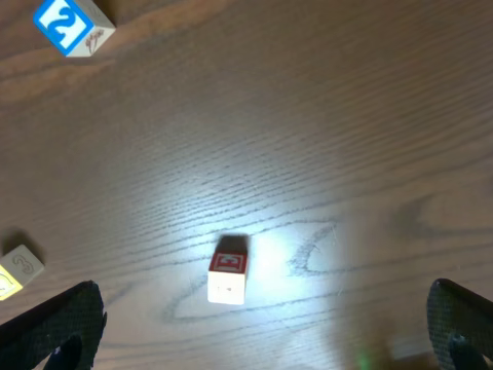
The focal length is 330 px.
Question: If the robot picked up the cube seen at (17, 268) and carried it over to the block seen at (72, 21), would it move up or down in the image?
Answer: up

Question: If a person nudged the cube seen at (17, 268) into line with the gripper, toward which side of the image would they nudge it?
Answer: right

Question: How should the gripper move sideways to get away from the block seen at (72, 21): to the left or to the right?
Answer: right

